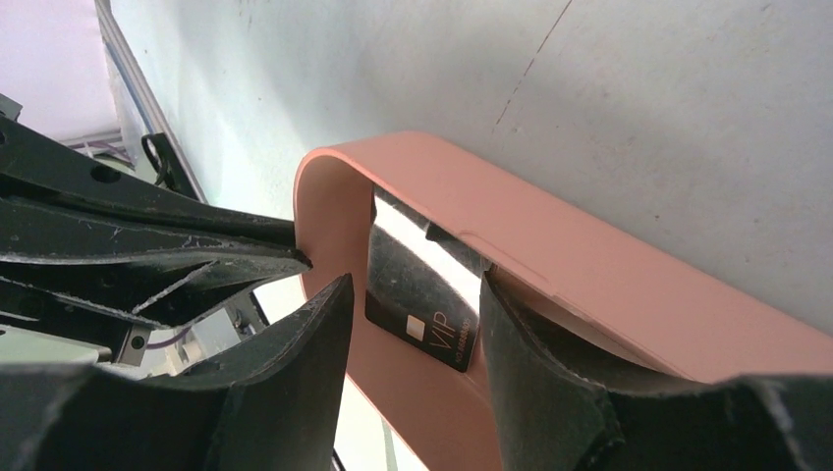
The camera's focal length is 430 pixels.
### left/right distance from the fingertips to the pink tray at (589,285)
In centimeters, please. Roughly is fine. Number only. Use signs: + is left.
-4

